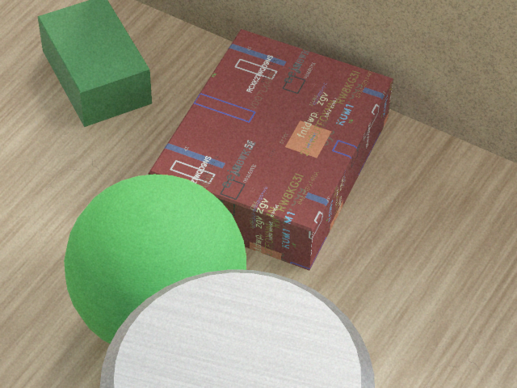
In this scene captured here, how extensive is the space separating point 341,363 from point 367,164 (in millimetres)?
197

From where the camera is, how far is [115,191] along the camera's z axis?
47.2 centimetres

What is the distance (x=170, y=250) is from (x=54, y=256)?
0.285 ft

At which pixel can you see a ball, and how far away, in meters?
[145,246], 0.454 meters

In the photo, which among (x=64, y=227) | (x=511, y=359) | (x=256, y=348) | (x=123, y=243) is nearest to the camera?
(x=256, y=348)

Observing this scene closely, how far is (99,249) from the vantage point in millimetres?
458

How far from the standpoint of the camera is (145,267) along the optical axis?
0.453 metres

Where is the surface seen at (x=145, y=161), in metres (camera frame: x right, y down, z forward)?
(-0.046, -0.013, 0.556)

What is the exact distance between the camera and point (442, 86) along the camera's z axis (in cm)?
55.0

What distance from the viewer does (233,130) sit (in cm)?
53.3

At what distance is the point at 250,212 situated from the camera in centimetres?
51.1

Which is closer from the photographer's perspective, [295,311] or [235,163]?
[295,311]

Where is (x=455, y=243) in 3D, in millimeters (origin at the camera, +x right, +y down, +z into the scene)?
(76, 19, 533)

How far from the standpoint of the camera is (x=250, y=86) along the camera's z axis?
0.547m

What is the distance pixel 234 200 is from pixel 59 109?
0.103 metres

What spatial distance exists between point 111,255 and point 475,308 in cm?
14.4

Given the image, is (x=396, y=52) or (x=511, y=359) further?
(x=396, y=52)

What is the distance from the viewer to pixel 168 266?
0.454m
